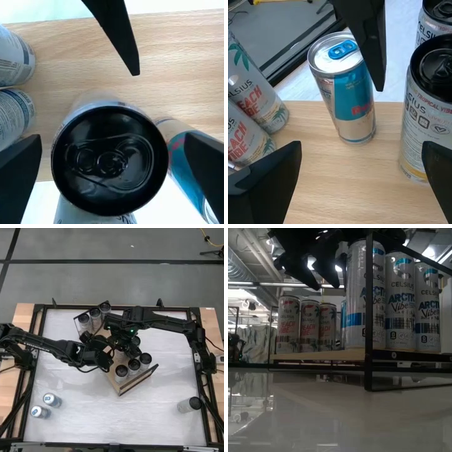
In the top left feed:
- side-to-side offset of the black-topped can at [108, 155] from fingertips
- Left 0.3 centimeters.
